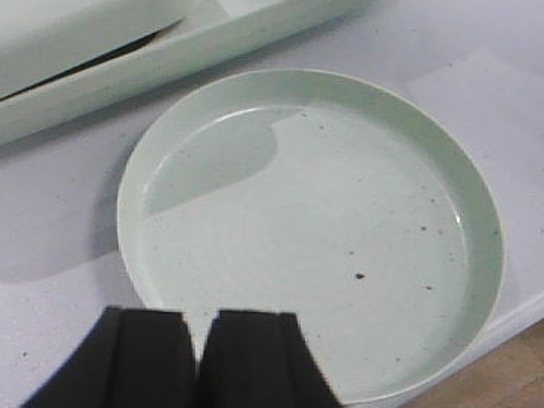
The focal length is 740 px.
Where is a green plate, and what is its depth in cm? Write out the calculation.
Position in the image: (287, 191)
Opposite edges: (131, 157), (496, 296)
Apparent span = √((496 - 131)² + (296 - 157)²) = 391 px
Physical span ≈ 18.4 cm
Distance from the camera = focal length × physical span / apparent span = 740 × 18.4 / 391 = 34.8 cm
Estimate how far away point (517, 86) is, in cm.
43.4
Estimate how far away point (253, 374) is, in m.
0.093
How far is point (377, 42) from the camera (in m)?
0.446
